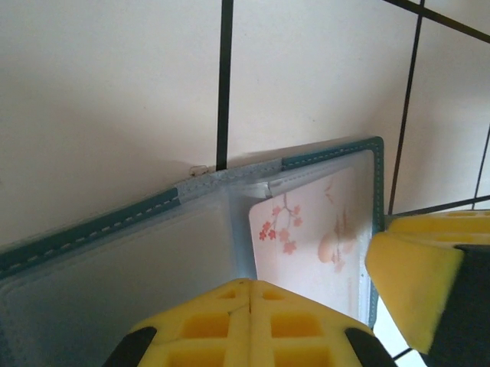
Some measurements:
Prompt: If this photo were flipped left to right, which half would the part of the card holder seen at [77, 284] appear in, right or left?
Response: right

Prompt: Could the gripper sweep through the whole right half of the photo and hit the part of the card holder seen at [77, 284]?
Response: no

